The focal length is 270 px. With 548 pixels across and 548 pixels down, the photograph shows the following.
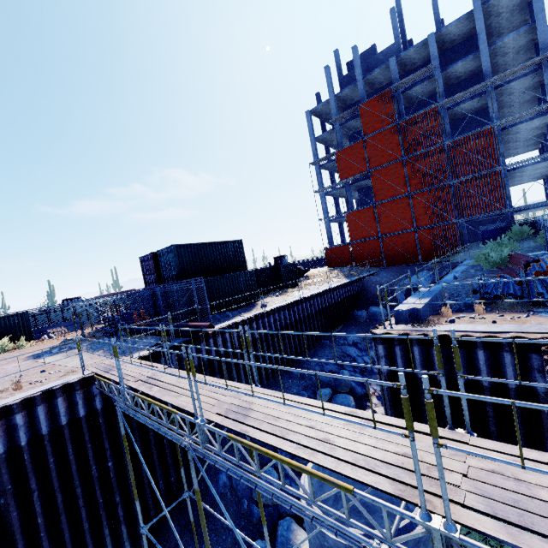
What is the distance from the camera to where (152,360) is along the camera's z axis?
37.3ft

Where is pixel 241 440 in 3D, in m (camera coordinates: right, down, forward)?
(-0.52, 2.69, 4.42)

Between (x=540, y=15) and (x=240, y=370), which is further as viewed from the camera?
(x=540, y=15)

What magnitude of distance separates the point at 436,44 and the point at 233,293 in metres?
34.2

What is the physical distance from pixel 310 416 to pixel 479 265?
69.8ft

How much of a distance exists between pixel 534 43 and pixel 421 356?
38121 mm

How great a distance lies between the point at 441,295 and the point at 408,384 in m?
4.63

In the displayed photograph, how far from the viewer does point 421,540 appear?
600cm

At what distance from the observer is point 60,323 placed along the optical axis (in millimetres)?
24875

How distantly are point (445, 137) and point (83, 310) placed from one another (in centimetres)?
4191

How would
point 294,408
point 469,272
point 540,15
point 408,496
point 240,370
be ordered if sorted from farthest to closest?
point 540,15 > point 469,272 > point 240,370 > point 294,408 > point 408,496

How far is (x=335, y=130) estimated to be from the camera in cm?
3681

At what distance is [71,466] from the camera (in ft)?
29.5

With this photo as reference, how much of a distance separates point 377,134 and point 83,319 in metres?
37.8

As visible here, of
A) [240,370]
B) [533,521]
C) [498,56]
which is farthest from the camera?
[498,56]

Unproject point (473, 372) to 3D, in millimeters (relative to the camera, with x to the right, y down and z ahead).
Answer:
(5157, 2562, 7098)

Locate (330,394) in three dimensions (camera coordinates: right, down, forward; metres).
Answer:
(3.19, 6.84, 15.58)

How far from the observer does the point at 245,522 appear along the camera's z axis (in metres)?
10.6

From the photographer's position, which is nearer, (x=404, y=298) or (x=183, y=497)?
(x=183, y=497)

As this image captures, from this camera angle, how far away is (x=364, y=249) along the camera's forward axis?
35.0 meters

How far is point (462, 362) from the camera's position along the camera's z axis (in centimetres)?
712

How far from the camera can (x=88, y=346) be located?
15.7 meters
